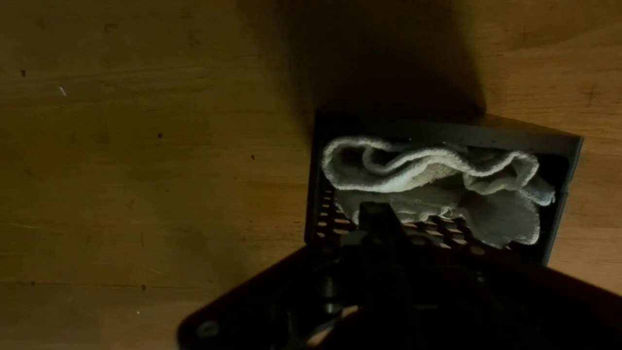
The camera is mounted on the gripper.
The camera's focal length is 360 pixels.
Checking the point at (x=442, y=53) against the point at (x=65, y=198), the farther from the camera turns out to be the point at (x=65, y=198).
